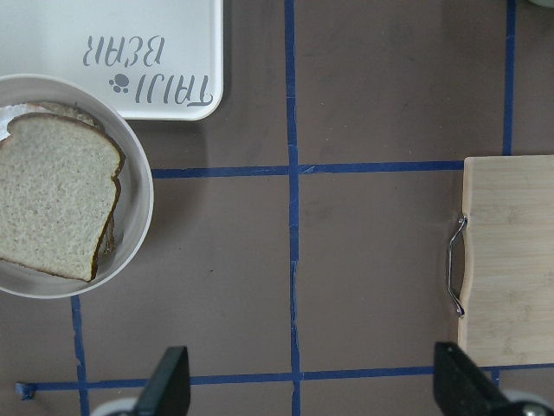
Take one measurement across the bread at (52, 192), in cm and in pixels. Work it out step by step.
Real size ≈ 13.4 cm
Edges: (30, 267), (74, 119)
Size in the image = √((74 - 30)² + (267 - 119)²) = 154 px
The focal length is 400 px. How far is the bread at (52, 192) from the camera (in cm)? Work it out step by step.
Distance from the camera = focal length × real size / size in the image = 400 × 13.4 / 154 = 34.8 cm
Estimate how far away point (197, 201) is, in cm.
43.4
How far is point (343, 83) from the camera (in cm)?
42.4
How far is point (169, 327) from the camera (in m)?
0.449
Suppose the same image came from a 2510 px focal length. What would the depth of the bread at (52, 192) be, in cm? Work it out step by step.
Distance from the camera = focal length × real size / size in the image = 2510 × 13.4 / 154 = 218.4 cm
